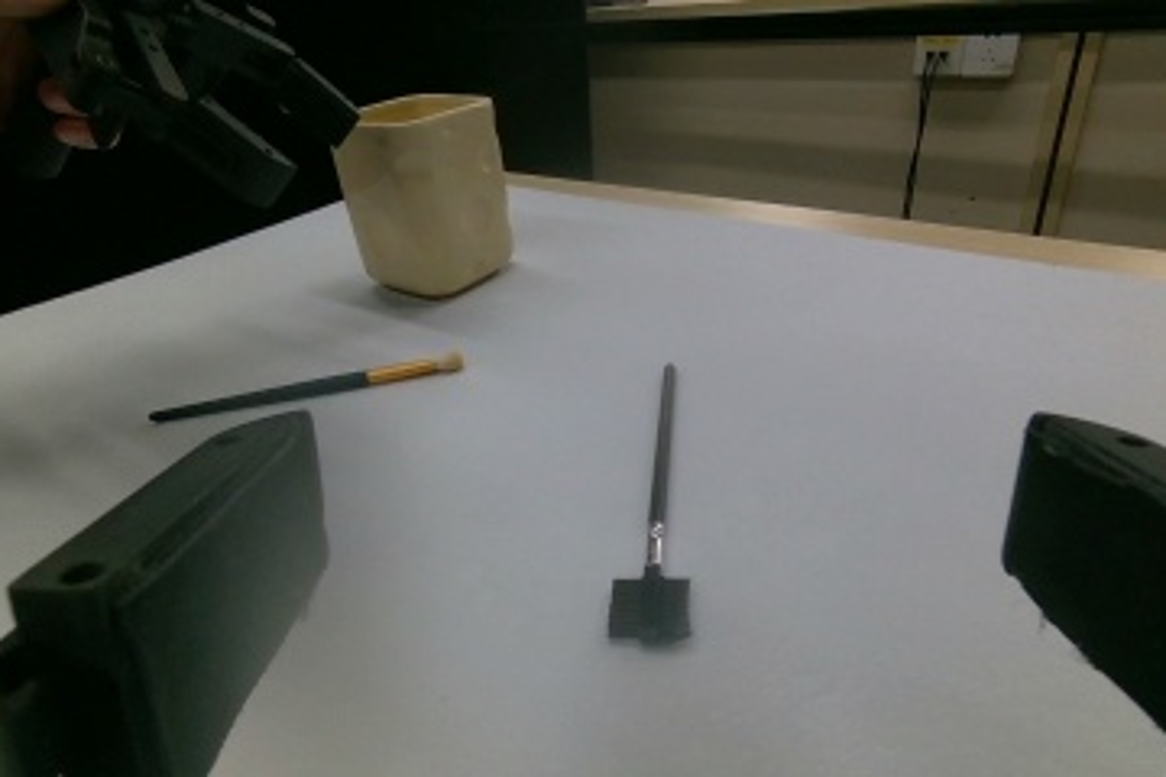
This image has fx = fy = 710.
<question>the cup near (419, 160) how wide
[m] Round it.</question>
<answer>0.10 m</answer>
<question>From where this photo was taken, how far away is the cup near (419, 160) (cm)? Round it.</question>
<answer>40 cm</answer>
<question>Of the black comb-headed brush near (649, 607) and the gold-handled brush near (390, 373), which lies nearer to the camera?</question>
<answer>the black comb-headed brush</answer>
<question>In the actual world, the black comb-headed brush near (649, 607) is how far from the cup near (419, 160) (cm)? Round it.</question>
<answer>29 cm</answer>
